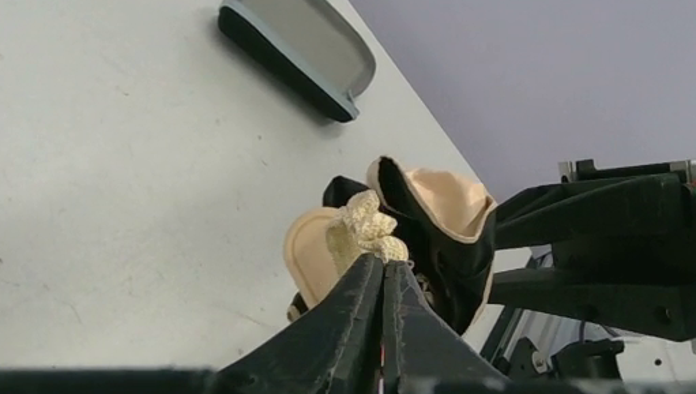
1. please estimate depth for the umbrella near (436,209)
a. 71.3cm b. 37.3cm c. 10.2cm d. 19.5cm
d.
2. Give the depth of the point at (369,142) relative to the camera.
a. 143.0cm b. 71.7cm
b.
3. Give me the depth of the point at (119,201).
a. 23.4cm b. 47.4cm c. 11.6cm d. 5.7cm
b.
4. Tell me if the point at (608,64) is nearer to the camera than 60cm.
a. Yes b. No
b.
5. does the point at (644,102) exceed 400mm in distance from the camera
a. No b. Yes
b.
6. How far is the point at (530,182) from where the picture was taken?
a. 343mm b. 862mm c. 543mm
b.
